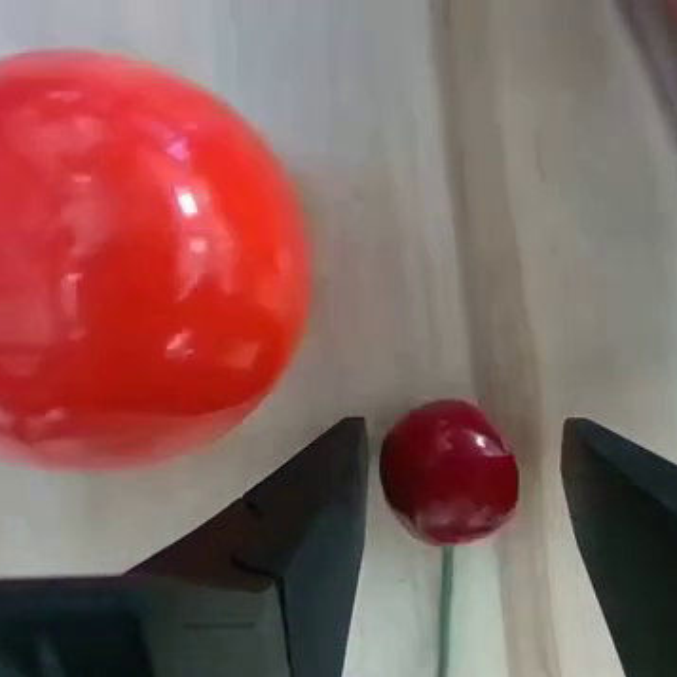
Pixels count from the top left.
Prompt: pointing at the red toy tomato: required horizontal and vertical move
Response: Left by 47 millimetres / up by 41 millimetres

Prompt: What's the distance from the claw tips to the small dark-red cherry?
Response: 12 millimetres

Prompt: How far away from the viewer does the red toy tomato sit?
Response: 63 millimetres

